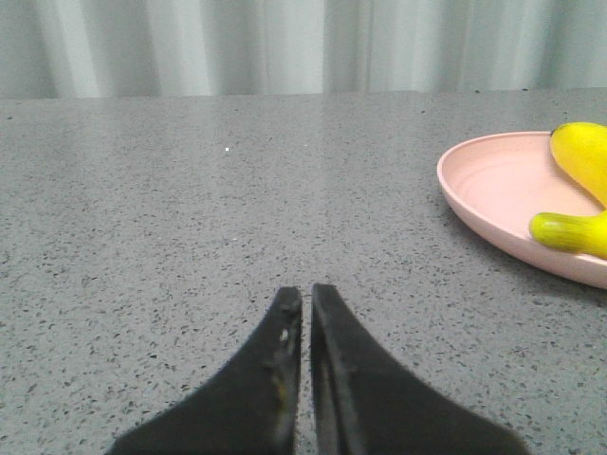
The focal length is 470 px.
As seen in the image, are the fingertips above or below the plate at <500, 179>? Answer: Below.
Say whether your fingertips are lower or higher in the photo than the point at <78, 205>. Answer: Lower.
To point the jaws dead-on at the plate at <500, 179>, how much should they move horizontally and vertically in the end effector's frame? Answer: Right: 15.1 cm / down: 3.1 cm.
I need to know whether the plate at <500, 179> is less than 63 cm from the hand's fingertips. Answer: Yep.
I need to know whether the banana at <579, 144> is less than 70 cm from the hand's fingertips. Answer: Yep.
